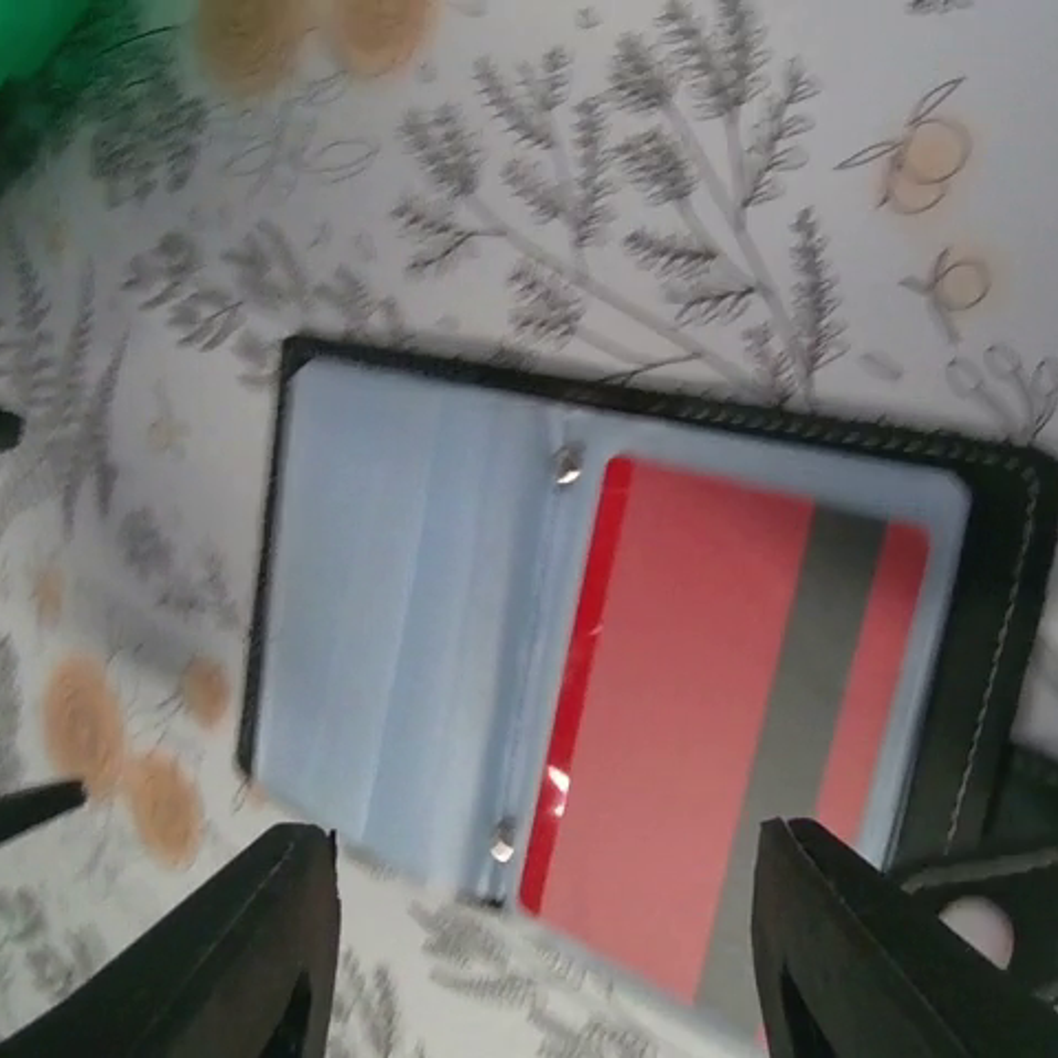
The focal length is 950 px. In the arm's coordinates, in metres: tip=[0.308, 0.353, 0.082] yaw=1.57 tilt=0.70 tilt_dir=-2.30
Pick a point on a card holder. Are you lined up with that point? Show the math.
Card holder: pixel (646, 616)
Where the gripper would land, going straight down: (777, 753)
Error right in the image ≈ -0.022 m
Error up in the image ≈ 0.020 m
Image right, in the arm's axes = (cos(yaw), sin(yaw)) = (cos(1.57), sin(1.57)) = (0.001, 1.000)
Image up, in the arm's axes = (-sin(yaw), cos(yaw)) = (-1.000, 0.001)
Move = error right × image right + error up × image up = -0.022 × (0.001, 1.000) + 0.020 × (-1.000, 0.001) = (-0.020, -0.022) m
New position = tip + move = (0.308, 0.353) + (-0.020, -0.022) = (0.288, 0.331) m
Length of the move = √((-0.020)² + (-0.022)²) = 0.030 m
Lined up (within 0.02 m)? 0.030 ≥ 0.02, so no
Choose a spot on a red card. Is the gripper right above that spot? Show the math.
Red card: pixel (750, 589)
Where the gripper would land, going straight down: (777, 753)
Error right in the image ≈ -0.003 m
Error up in the image ≈ 0.025 m
Image right, in the arm's axes = (cos(yaw), sin(yaw)) = (cos(1.57), sin(1.57)) = (0.001, 1.000)
Image up, in the arm's axes = (-sin(yaw), cos(yaw)) = (-1.000, 0.001)
Move = error right × image right + error up × image up = -0.003 × (0.001, 1.000) + 0.025 × (-1.000, 0.001) = (-0.025, -0.003) m
New position = tip + move = (0.308, 0.353) + (-0.025, -0.003) = (0.283, 0.350) m
Length of the move = √((-0.025)² + (-0.003)²) = 0.025 m
Lined up (within 0.02 m)? 0.025 ≥ 0.02, so no
